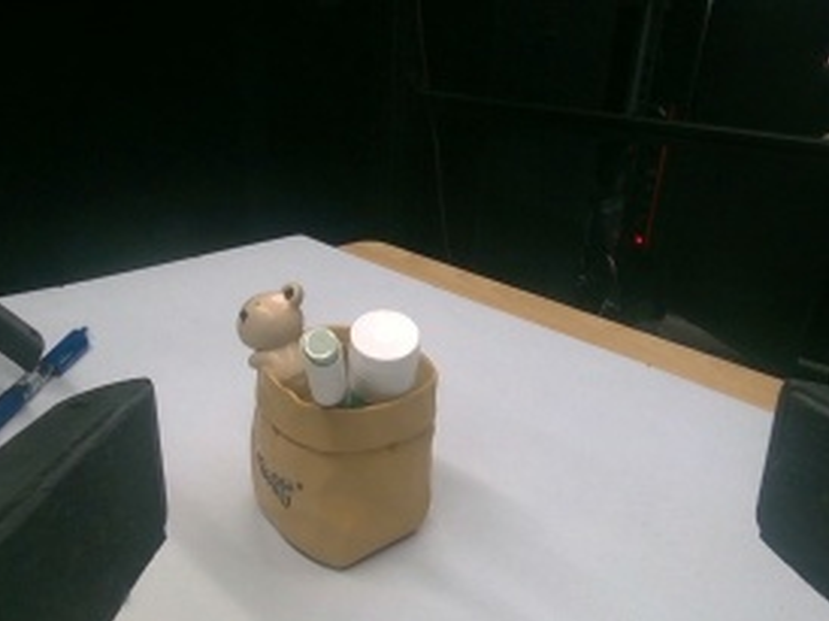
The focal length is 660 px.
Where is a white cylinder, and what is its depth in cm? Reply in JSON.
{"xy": [385, 331], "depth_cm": 23.5}
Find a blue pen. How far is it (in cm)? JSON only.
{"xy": [65, 355], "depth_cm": 42.2}
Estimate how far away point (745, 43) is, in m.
1.77
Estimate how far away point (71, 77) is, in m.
1.07
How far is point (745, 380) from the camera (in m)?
0.48
